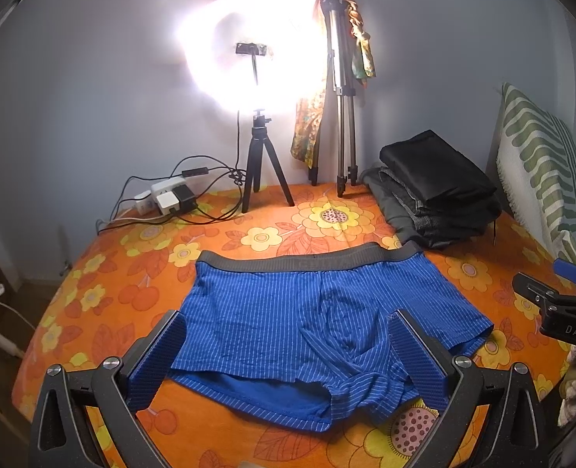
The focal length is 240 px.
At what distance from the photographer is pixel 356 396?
184mm

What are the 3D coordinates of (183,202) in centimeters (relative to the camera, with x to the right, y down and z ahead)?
(-24.7, -7.5, 52.5)

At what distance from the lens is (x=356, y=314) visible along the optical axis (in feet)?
0.922

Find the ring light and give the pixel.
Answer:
(250, 49)

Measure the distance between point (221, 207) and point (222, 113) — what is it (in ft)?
0.760

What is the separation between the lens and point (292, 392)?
0.671ft

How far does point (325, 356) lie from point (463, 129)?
2.519 ft

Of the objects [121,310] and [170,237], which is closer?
[121,310]

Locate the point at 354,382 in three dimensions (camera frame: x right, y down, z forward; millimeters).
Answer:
(66, 148, 200)

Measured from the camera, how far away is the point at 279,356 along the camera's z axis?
240mm

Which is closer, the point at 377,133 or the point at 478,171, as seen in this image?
the point at 478,171

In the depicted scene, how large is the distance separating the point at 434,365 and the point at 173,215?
573 millimetres

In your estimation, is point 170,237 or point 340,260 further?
point 170,237

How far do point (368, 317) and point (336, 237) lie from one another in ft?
0.613

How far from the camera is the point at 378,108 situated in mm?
532

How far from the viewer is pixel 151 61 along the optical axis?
0.407 m

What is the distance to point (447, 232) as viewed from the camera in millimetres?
370

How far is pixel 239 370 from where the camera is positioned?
223 millimetres
